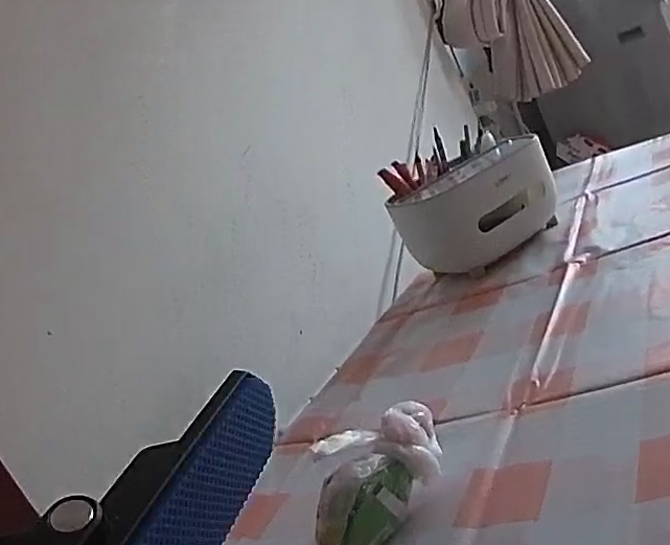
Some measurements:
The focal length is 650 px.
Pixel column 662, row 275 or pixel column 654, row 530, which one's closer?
pixel column 654, row 530
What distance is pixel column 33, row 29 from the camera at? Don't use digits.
twenty-nine inches
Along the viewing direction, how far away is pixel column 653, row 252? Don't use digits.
twenty-two inches
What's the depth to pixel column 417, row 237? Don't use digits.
thirty-one inches
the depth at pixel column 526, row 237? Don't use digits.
thirty inches
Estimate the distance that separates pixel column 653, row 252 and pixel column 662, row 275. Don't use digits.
two inches
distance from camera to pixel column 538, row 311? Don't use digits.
twenty-three inches
